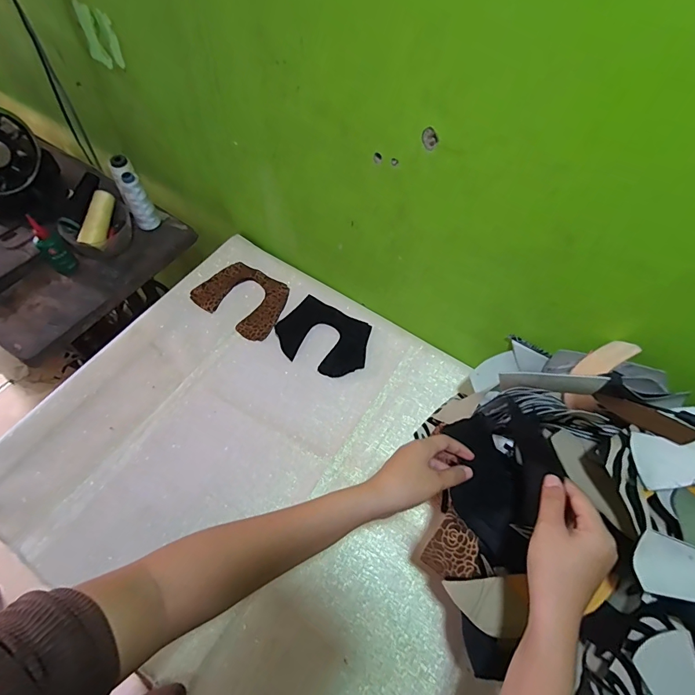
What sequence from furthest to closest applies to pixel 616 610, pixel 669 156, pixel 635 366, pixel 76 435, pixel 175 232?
pixel 175 232 > pixel 76 435 > pixel 635 366 > pixel 616 610 > pixel 669 156

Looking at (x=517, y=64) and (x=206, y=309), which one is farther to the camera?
(x=206, y=309)

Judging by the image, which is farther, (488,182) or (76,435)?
(76,435)

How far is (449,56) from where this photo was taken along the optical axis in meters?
0.384

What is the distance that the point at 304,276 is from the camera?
0.763 m

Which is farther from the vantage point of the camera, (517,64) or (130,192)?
(130,192)

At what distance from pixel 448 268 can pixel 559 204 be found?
0.582ft

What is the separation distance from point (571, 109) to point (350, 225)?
0.323 m

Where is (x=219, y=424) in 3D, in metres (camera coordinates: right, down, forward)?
(-0.199, 0.119, 0.617)

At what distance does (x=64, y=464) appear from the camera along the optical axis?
1.879ft

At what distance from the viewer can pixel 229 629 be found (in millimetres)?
486

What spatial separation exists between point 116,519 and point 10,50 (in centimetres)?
105.3

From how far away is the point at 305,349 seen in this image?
27.10 inches

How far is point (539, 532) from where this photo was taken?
345 mm

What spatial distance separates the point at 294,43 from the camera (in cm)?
46.4

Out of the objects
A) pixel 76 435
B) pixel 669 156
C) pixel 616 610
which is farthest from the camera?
pixel 76 435

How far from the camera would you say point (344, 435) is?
618mm

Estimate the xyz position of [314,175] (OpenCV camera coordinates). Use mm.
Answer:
(-50, -254, 601)

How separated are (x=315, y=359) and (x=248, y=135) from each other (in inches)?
14.26

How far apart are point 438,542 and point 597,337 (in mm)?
315

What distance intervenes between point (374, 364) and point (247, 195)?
379 mm

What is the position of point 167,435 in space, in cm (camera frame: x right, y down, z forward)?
(-27.2, 13.3, 60.1)

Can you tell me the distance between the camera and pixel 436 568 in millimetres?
438
